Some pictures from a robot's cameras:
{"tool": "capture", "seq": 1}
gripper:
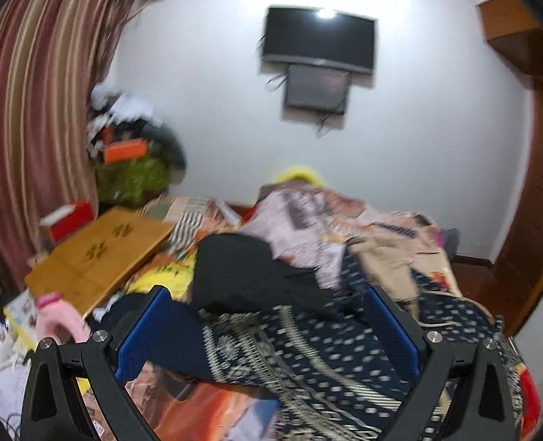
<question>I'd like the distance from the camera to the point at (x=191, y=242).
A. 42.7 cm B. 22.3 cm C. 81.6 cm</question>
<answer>C.</answer>
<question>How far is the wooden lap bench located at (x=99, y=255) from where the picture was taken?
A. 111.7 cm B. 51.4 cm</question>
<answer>B.</answer>
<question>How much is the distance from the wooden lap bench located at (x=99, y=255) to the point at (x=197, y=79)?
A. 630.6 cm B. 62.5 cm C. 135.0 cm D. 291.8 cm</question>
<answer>C.</answer>
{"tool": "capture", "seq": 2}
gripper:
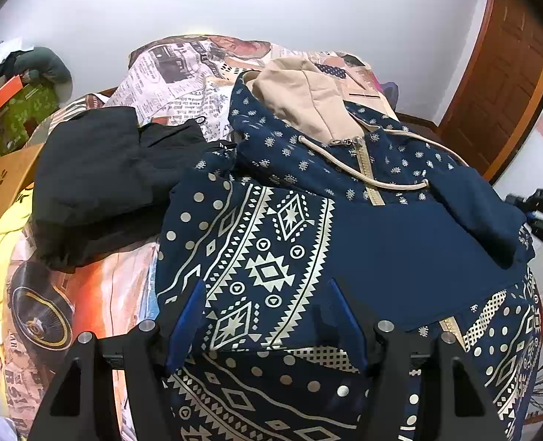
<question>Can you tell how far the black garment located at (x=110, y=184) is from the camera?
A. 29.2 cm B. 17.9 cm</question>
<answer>B.</answer>
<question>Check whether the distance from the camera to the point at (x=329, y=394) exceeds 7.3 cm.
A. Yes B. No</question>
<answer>A.</answer>
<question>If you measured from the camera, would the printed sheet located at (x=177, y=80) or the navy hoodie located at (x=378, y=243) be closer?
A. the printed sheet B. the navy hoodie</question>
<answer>B.</answer>
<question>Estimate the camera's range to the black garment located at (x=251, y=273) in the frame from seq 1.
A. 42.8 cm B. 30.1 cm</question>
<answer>A.</answer>
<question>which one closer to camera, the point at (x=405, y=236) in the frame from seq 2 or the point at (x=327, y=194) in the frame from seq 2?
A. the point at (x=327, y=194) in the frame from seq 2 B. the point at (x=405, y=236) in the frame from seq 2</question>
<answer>B.</answer>
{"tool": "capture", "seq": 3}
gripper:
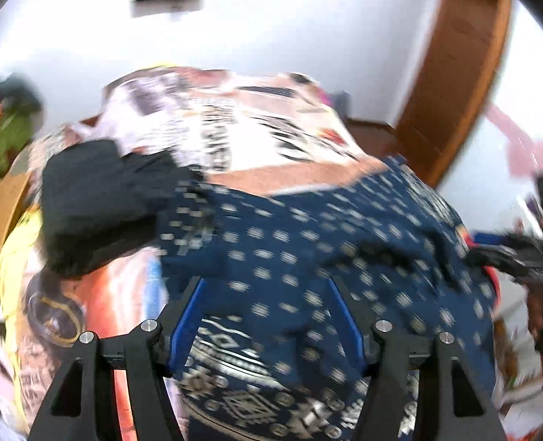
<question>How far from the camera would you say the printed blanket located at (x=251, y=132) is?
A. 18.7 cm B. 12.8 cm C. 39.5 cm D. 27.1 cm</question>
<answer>C.</answer>
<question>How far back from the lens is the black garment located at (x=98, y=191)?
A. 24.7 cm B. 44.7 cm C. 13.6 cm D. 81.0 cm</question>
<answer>A.</answer>
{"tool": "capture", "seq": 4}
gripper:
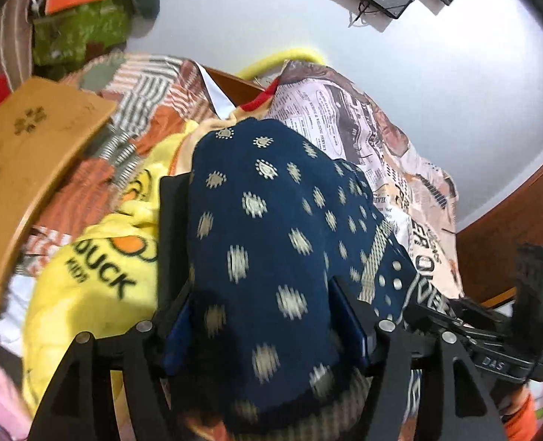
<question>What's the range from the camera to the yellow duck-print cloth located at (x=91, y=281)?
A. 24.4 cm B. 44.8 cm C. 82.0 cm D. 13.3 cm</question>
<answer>D.</answer>
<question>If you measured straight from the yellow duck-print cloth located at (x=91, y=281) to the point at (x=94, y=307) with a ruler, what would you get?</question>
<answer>2.4 cm</answer>
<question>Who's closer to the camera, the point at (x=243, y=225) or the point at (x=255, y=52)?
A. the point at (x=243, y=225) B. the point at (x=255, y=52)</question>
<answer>A.</answer>
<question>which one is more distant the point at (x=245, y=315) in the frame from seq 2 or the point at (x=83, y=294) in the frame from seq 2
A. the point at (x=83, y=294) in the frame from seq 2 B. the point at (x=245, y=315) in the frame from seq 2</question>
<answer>A.</answer>
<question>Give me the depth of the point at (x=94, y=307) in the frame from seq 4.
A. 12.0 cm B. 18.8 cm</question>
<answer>A.</answer>
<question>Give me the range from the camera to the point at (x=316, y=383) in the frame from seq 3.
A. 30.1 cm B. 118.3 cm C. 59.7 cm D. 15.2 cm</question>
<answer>D.</answer>
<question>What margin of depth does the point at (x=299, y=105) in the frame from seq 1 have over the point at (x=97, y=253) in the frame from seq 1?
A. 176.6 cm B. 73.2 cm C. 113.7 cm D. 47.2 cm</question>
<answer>B.</answer>
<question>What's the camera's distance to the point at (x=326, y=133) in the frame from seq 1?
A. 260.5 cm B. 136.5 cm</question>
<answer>B.</answer>
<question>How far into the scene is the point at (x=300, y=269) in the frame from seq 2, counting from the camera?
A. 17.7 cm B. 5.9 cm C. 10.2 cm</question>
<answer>A.</answer>
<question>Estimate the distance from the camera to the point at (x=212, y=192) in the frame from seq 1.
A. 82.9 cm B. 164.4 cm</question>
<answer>B.</answer>
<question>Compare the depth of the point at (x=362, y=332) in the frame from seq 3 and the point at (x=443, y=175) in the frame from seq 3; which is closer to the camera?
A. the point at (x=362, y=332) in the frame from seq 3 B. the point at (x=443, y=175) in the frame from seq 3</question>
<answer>A.</answer>
